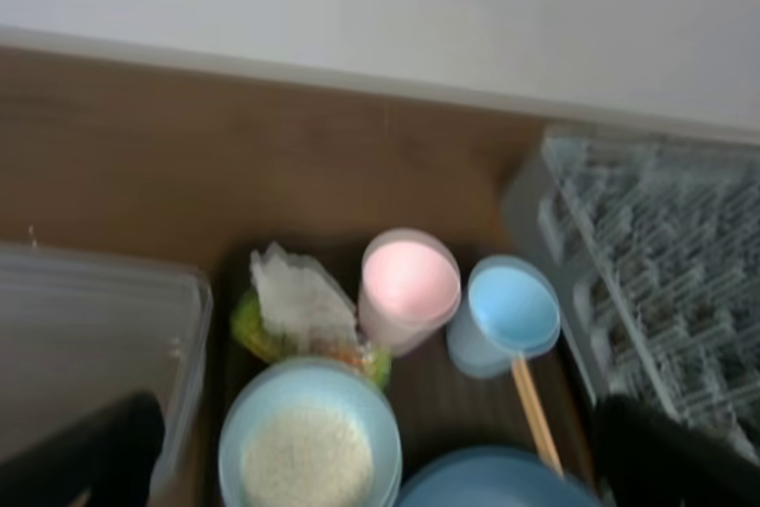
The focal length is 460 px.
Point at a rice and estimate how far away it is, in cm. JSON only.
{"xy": [308, 455], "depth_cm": 33.1}
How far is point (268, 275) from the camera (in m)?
0.390
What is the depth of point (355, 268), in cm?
44.0
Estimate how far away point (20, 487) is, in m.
0.059
